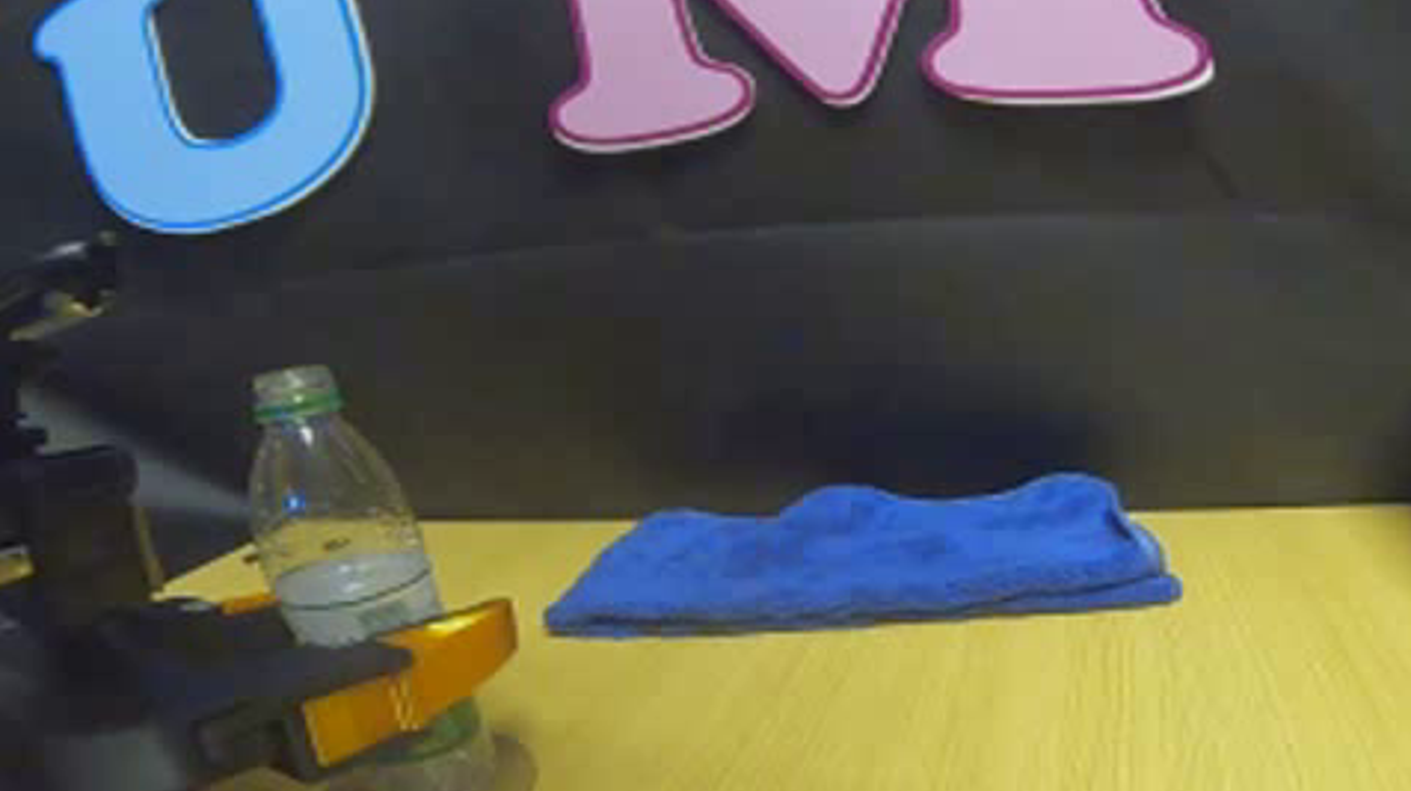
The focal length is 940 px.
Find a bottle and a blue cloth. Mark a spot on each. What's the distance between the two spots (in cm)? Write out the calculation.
Bottle: at (333, 522), depth ~ 31.8 cm
Blue cloth: at (861, 561), depth ~ 54.3 cm
Difference in the image plane ~ 22.3 cm
Depth difference = 54.3 - 31.8 = 22.5 cm
Distance = sqrt(difference in the image plane**2 + depth difference**2) = sqrt(22.3**2 + 22.5**2) = 31.7 cm
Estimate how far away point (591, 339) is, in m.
0.60
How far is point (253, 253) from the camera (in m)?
0.62
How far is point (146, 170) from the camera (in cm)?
59.2
